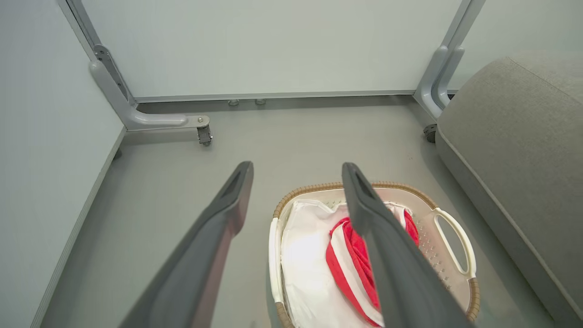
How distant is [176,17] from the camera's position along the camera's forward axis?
0.519 m

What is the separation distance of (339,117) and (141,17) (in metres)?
0.618

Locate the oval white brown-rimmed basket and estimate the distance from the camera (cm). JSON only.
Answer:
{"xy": [319, 187], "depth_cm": 40.2}

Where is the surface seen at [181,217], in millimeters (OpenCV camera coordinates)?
(-254, 142, 506)

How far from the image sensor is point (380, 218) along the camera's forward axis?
0.075m

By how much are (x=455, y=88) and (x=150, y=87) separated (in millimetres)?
1042

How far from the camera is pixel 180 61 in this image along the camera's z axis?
1.960 feet

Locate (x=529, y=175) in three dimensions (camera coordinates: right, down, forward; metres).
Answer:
(0.429, 0.035, 0.382)

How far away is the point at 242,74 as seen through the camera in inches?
25.65

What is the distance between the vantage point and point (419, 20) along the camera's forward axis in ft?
2.005

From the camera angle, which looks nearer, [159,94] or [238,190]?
[238,190]

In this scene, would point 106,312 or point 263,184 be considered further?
point 263,184

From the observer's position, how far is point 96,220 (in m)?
0.489

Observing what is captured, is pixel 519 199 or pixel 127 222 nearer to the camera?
pixel 519 199

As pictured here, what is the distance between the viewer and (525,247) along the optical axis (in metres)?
0.398

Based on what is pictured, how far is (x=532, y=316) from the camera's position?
407 millimetres

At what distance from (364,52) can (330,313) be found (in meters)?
0.659

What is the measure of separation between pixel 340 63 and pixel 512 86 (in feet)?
1.346
